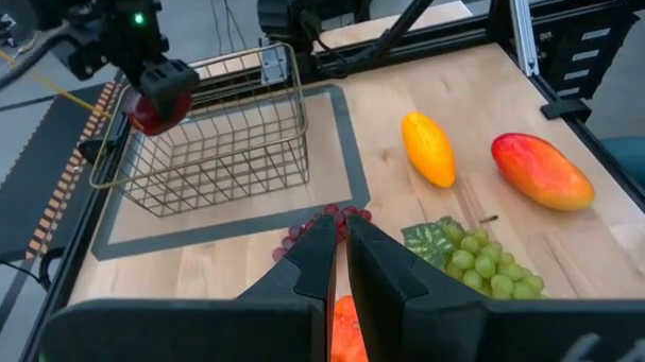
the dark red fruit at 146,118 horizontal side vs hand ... Left.
